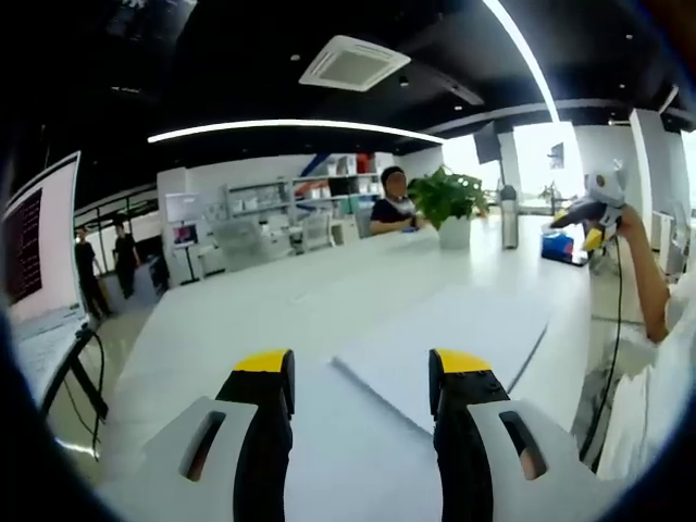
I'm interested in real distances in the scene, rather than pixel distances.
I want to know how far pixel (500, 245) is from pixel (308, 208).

That's roughly 5.01 meters.

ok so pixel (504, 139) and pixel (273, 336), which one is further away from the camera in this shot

It would be pixel (504, 139).

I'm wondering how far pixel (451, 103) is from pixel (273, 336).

About 5.13 meters, straight-line.

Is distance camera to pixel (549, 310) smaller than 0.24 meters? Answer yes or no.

no

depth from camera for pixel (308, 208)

5.37 meters from the camera.

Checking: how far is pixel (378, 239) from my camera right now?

About 1.33 meters from the camera.

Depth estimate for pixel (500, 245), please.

Roughly 0.81 meters from the viewpoint.

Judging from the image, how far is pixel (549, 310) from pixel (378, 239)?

That's roughly 1.07 meters.

